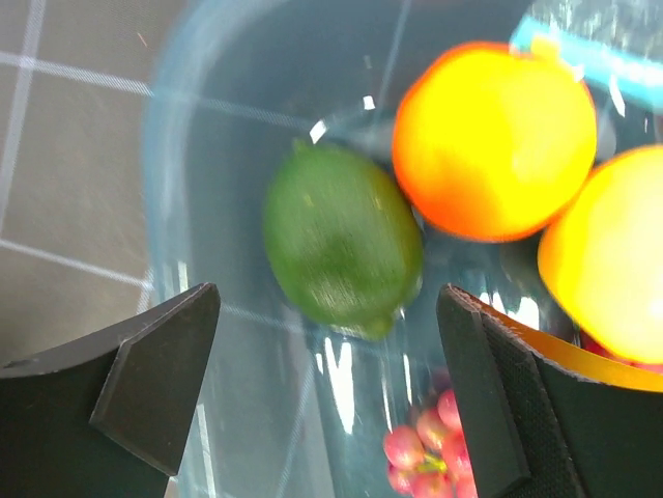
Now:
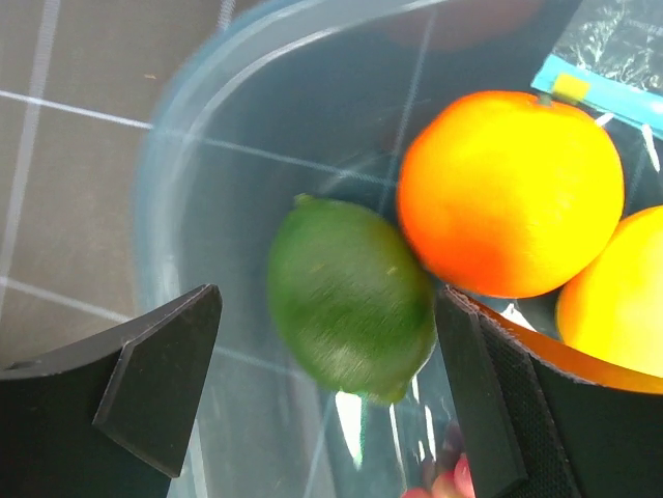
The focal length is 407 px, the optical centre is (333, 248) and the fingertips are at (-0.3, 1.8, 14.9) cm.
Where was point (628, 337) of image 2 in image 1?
[604, 278]
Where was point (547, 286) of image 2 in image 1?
[530, 229]
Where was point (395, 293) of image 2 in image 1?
[386, 237]
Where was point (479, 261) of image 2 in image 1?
[467, 206]
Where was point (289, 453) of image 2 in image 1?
[283, 408]
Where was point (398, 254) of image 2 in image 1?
[390, 201]
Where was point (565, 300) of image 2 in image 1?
[545, 242]
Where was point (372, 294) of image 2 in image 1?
[365, 239]
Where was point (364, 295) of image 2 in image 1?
[357, 241]
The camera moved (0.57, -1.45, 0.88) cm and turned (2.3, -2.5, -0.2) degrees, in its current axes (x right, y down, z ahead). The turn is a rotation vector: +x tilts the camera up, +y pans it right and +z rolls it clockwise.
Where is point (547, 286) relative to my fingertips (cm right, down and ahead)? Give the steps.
In image 1: (530, 229)
Lens distortion: small
Corrected for the turn = (530, 229) rotated by (-2.3, 2.5, 0.2) degrees = (552, 246)
Shift in y = 246 - 286 = -40 px
Pixels from centre = 246 - 248 = -2 px
Depth = (focal length * move down - pixels from centre * move ahead) / shift = (407 * (-1.45) - (-2) * 0.88) / (-40) = (-590.15 - (-1.76)) / (-40) = -588.39 / (-40) = 14.7 cm
Right of the camera = (x - centre x) * depth / focal length = (547 - 333) * 14.7 / 407 = 7.7 cm
Down from the camera = (y - centre y) * depth / focal length = (286 - 248) * 14.7 / 407 = 1.4 cm
From the fingertips = (right, down, depth) - fingertips = (7.7, 1.4, 14.7) - (-0.3, 1.8, 14.9) = (8.0, -0.4, -0.2) cm
Between the fingers? no
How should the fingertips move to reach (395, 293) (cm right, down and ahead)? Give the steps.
In image 1: (386, 237)
Lens distortion: small
Corrected for the turn = (386, 237) rotated by (-2.3, 2.5, 0.2) degrees = (404, 254)
Shift in y = 254 - 293 = -39 px
Pixels from centre = 254 - 248 = 6 px
Depth = (focal length * move down - pixels from centre * move ahead) / shift = (407 * (-1.45) - 6 * 0.88) / (-39) = (-590.15 - 5.28) / (-39) = -595.43 / (-39) = 15.3 cm
Right of the camera = (x - centre x) * depth / focal length = (395 - 333) * 15.3 / 407 = 2.3 cm
Down from the camera = (y - centre y) * depth / focal length = (293 - 248) * 15.3 / 407 = 1.7 cm
From the fingertips = (right, down, depth) - fingertips = (2.3, 1.7, 15.3) - (-0.3, 1.8, 14.9) = (2.6, -0.1, 0.4) cm
Between the fingers? maybe
